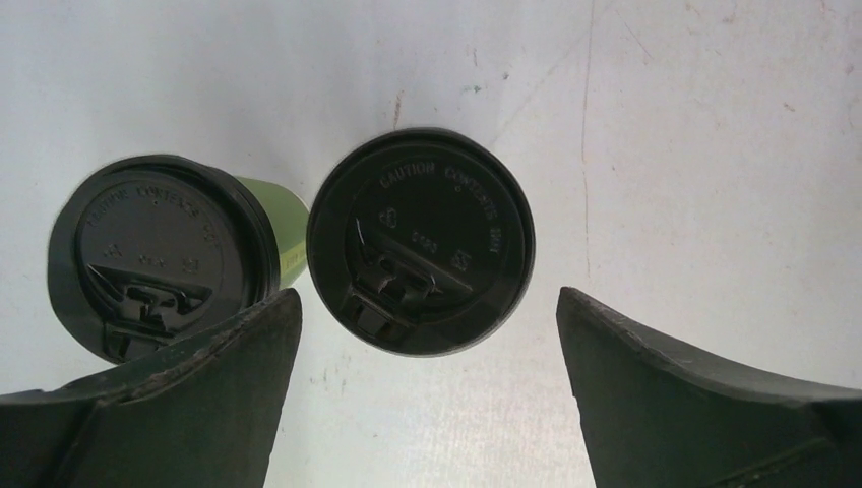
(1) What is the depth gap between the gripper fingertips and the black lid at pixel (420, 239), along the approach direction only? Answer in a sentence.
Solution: The remaining forward travel before the fingers are even with the black lid at pixel (420, 239) is 21 millimetres.
